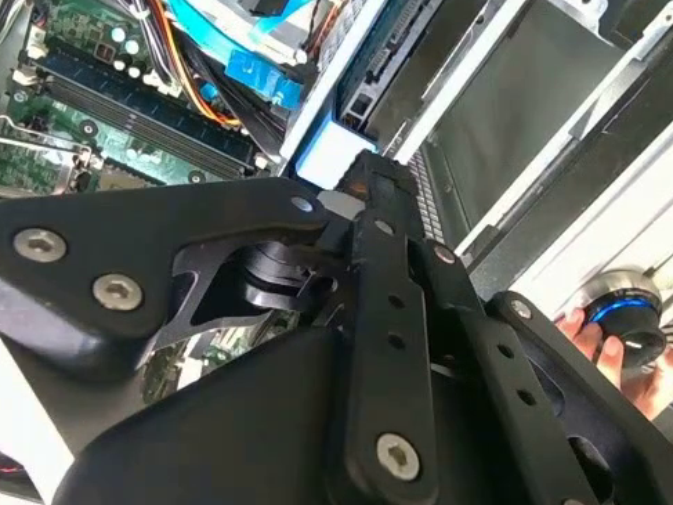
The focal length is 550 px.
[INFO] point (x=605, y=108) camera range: 7 inches.
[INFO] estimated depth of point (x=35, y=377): 3 inches.
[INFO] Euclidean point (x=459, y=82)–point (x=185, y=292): 5 inches.
